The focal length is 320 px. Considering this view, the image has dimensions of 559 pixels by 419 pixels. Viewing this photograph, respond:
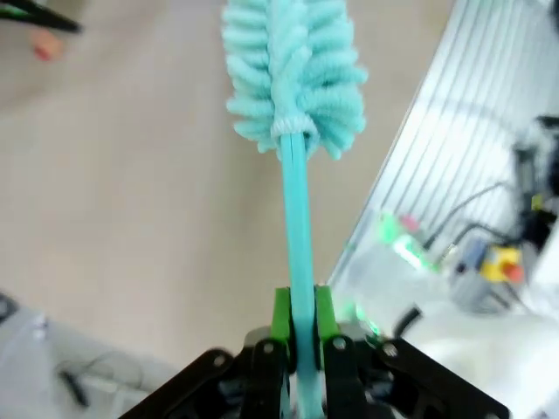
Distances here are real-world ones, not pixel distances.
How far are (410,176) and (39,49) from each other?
1.958 feet

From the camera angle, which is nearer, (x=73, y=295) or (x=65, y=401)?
(x=73, y=295)

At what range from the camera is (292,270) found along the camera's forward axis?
0.405ft

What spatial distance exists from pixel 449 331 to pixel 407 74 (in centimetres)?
31.6

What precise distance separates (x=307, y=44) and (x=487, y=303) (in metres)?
0.789

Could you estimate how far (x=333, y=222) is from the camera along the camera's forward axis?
381mm

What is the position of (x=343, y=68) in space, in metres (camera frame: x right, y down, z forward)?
(0.024, -0.060, 0.118)

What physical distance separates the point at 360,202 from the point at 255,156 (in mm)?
138

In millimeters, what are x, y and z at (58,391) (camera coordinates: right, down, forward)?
(-1521, 1183, 1492)

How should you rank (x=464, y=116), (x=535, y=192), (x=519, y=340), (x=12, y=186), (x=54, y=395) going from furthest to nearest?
1. (x=54, y=395)
2. (x=535, y=192)
3. (x=464, y=116)
4. (x=12, y=186)
5. (x=519, y=340)

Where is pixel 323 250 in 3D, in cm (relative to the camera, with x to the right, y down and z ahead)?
(4.9, 4.4, 39.1)

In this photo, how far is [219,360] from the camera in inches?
3.80

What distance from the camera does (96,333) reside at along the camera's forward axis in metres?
0.387

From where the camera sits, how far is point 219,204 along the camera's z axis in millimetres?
353

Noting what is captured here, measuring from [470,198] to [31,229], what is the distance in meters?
0.749

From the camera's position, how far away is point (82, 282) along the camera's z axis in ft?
1.177

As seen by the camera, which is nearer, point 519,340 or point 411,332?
point 519,340

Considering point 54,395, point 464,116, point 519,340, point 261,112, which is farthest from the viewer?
point 54,395

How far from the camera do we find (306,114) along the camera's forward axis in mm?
118

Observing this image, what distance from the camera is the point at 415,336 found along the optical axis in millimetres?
367

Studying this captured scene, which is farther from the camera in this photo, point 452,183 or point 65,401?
point 65,401

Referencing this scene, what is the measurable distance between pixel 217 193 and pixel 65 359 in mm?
1836

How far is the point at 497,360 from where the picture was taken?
10.29 inches
